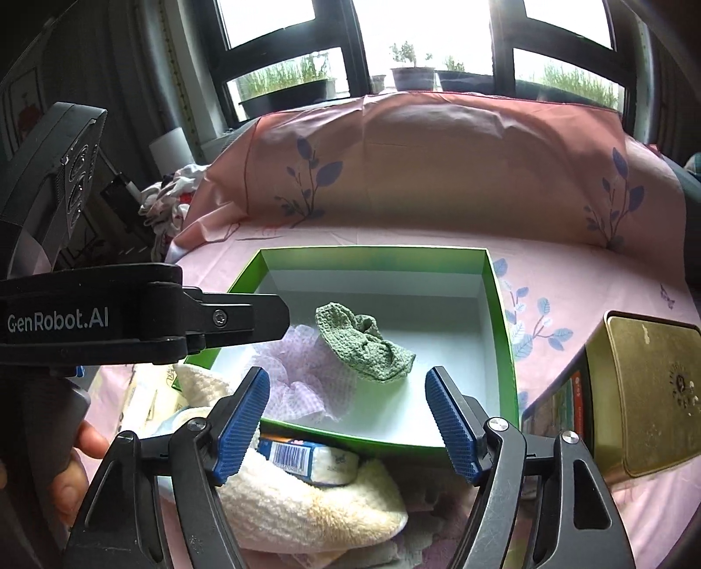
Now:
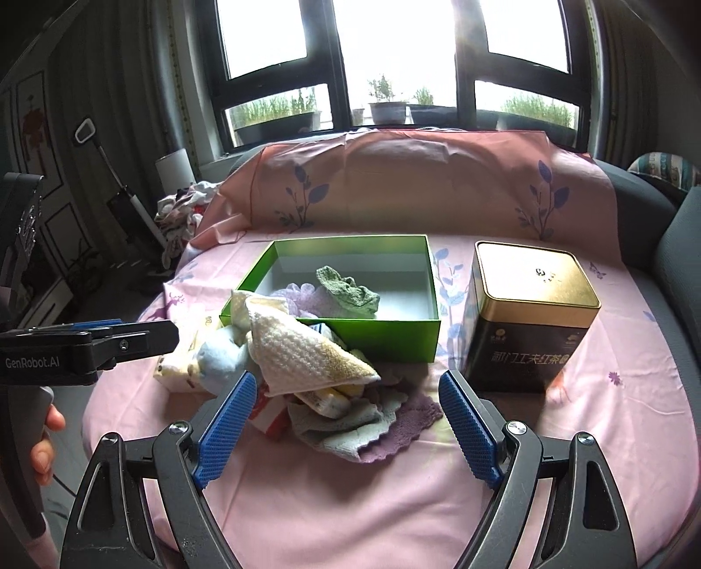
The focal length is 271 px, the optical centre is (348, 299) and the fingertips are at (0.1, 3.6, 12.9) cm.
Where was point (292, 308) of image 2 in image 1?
[279, 371]
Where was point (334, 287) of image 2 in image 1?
[344, 346]
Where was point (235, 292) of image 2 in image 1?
[182, 366]
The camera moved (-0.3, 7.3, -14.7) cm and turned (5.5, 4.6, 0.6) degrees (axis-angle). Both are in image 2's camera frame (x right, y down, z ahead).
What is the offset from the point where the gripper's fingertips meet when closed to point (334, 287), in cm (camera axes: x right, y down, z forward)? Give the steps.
Same point in image 1: (344, 346)
Lens distortion: small
Without the rotation = (344, 346) rotated by (-5.5, -4.6, -0.6) degrees = (322, 374)
Shift in y = 374 − 287 = 87 px
Pixels from centre = 374 − 299 = 75 px
Depth = (focal length × move down − pixels from centre × move ahead) ÷ shift = (271 × 7.3 − 75 × (-14.7)) ÷ 87 = (1978.3 − (-1102.5)) ÷ 87 = 3080.8 ÷ 87 = 35.4 cm
Right of the camera = (x − centre x) × depth ÷ focal length = (334 − 348) × 35.4 ÷ 271 = -1.8 cm
Down from the camera = (y − centre y) × depth ÷ focal length = (287 − 299) × 35.4 ÷ 271 = -1.6 cm
From the fingertips = (right, down, depth) − fingertips = (-1.8, -1.6, 35.4) − (0.1, 3.6, 12.9) = (-1.9, -5.2, 22.5) cm
Would closing now pinch that exact spot? no
